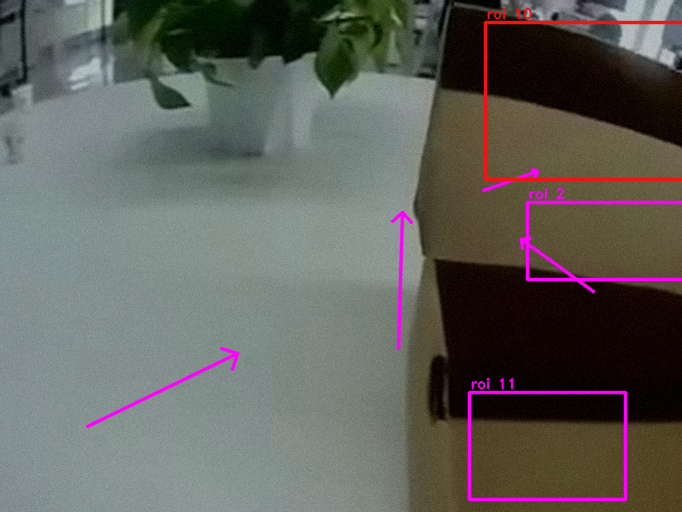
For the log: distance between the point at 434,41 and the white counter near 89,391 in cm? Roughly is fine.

My estimate is 285 cm.

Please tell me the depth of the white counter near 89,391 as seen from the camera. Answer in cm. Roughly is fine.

It's about 24 cm away.

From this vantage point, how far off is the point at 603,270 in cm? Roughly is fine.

The point at 603,270 sits about 19 cm away.

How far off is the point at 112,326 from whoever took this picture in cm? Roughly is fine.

The depth is 29 cm.

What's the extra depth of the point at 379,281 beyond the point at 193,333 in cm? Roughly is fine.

Roughly 5 cm farther from the camera.

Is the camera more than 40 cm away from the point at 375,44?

Yes.

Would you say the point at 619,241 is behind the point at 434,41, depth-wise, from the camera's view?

No.

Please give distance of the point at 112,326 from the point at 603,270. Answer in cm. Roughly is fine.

My estimate is 32 cm.

